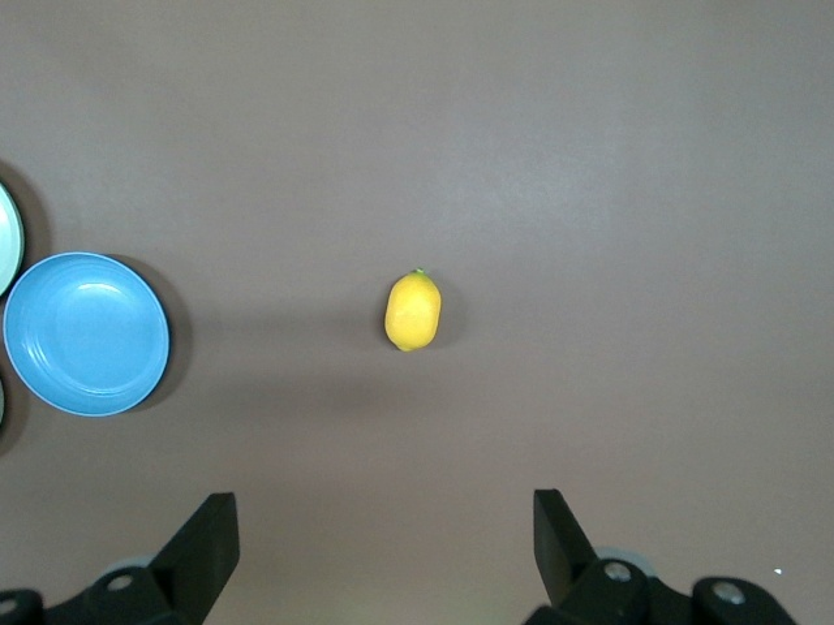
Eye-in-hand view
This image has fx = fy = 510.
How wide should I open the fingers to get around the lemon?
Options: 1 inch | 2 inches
2 inches
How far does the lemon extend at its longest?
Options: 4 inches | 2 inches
4 inches
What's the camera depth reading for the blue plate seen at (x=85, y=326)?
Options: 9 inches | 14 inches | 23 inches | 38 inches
23 inches
